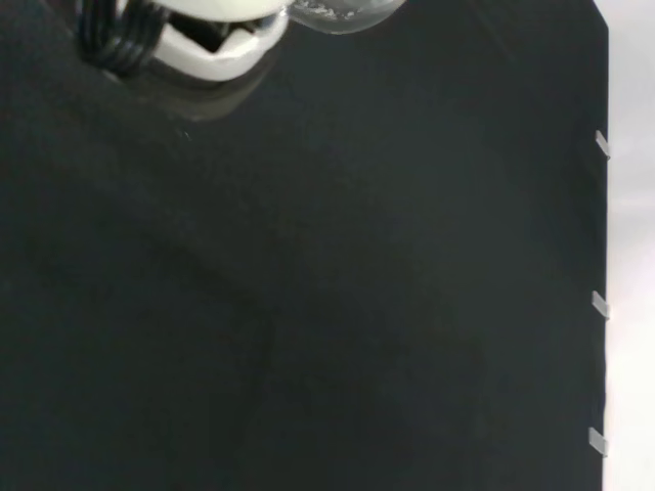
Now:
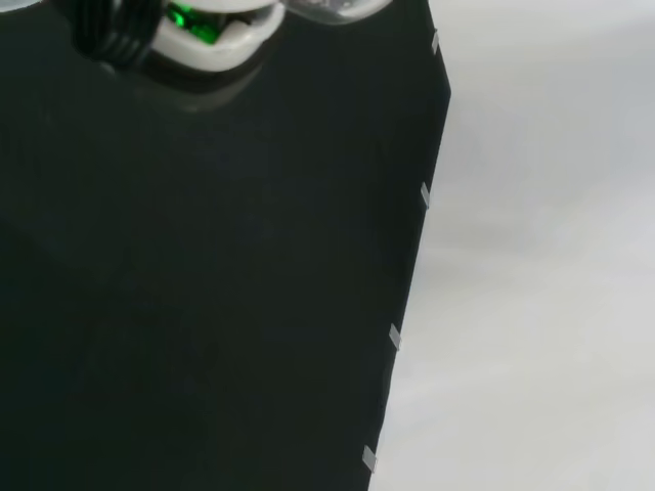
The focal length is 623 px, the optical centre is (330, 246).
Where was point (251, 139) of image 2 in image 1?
[389, 119]
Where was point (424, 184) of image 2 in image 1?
[599, 132]
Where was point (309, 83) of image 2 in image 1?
[441, 50]
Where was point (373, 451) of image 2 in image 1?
[600, 433]
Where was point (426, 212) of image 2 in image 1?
[607, 162]
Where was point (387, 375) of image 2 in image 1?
[600, 348]
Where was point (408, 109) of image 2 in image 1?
[562, 55]
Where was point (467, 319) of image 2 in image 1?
out of view
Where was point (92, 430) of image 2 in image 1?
[286, 429]
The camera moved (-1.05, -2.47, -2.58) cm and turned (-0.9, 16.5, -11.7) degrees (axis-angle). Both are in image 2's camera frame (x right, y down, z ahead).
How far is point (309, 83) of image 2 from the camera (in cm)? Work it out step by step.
Same point in image 1: (441, 50)
Lens distortion: small
With the camera's turn undone = (441, 50) rotated by (0.9, -16.5, 11.7) degrees = (299, 51)
Parallax in y = 51 − 83 = -32 px
Pixels from centre = 51 − 246 = -195 px
Depth = (focal length × move down − pixels from centre × move ahead) ÷ parallax = (623 × (-2.47) − (-195) × (-2.58)) ÷ (-32) = (-1538.81 − 503.1) ÷ (-32) = -2041.91 ÷ (-32) = 63.8 cm
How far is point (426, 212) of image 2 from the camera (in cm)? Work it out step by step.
Same point in image 1: (607, 162)
Lens distortion: small
With the camera's turn undone = (607, 162) rotated by (0.9, -16.5, 11.7) degrees = (424, 195)
Parallax in y = 195 − 212 = -17 px
Pixels from centre = 195 − 246 = -51 px
Depth = (focal length × move down − pixels from centre × move ahead) ÷ parallax = (623 × (-2.47) − (-51) × (-2.58)) ÷ (-17) = (-1538.81 − 131.58) ÷ (-17) = -1670.39 ÷ (-17) = 98.3 cm
